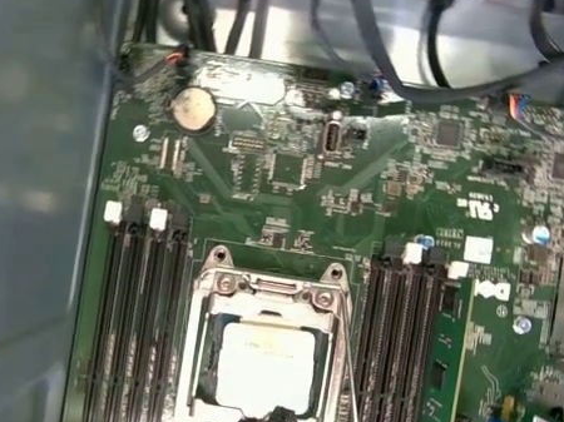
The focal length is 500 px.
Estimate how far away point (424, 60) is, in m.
0.255
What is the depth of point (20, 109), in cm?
15.5
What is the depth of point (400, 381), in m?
0.235
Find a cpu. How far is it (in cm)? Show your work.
Pixel: (265, 366)
Edges: (218, 365), (312, 377)
Apparent size = sqrt((312 - 218)^2 + (377 - 365)^2) = 95 px
Actual size ≈ 4.4 cm
Depth = focal length * actual size / apparent size = 500 * 4.4 / 95 = 23.2 cm
